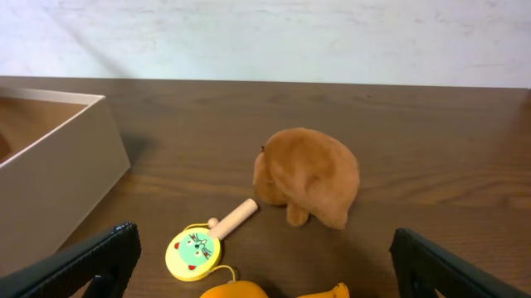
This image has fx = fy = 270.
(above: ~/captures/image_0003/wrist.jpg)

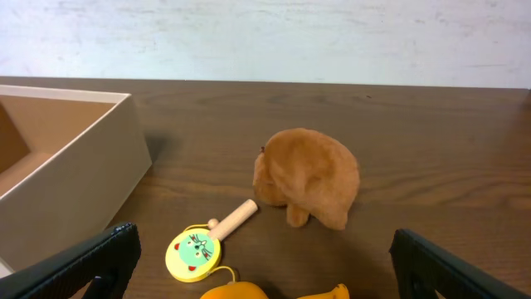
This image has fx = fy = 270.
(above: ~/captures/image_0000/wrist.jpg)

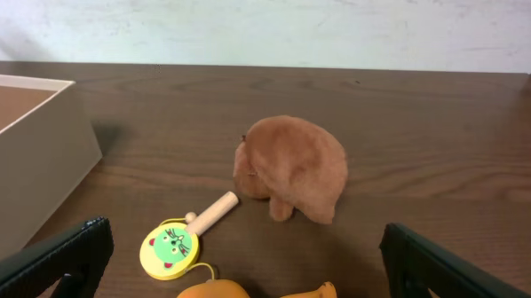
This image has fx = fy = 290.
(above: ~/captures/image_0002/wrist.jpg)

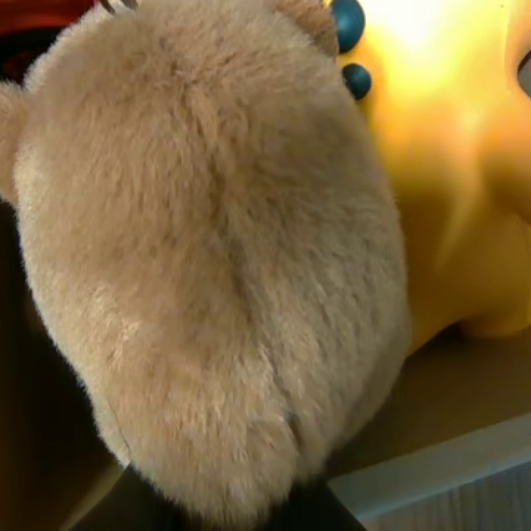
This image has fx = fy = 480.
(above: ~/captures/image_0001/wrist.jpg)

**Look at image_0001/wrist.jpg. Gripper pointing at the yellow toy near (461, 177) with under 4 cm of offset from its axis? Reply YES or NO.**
NO

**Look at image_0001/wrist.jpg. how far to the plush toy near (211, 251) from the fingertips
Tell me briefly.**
The fingertips are 4.5 cm from the plush toy near (211, 251).

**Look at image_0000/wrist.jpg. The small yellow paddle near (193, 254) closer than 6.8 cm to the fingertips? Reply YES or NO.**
NO

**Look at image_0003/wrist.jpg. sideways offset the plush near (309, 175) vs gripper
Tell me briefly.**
Around 4.1 cm to the right.

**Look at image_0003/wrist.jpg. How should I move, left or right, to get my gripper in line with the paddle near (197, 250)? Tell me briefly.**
The answer is left.

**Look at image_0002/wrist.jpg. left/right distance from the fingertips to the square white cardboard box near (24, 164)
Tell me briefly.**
Looks like 19.0 cm to the left.

